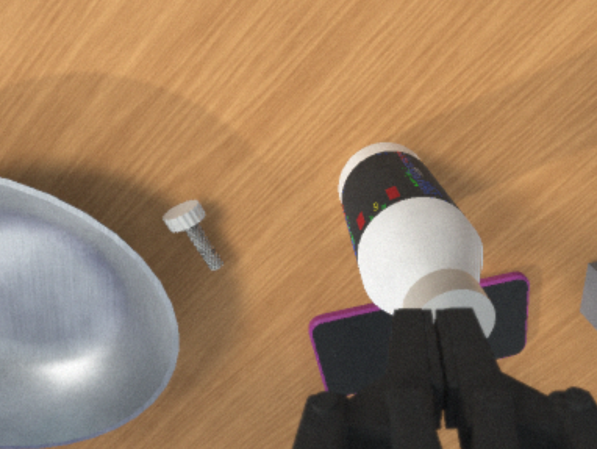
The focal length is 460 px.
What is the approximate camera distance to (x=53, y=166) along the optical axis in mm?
255

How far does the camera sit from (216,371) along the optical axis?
31.5cm

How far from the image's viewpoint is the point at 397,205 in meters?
0.181

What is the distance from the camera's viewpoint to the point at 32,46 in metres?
0.232

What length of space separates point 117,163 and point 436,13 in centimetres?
17.0

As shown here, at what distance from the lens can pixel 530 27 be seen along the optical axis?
22.5 centimetres

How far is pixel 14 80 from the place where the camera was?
0.782 feet

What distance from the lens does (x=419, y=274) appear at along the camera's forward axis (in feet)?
0.514

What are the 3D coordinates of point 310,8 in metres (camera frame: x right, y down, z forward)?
(0.009, -0.096, 0.224)

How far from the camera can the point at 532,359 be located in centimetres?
32.3

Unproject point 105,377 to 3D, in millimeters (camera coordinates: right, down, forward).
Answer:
(-108, 92, 293)
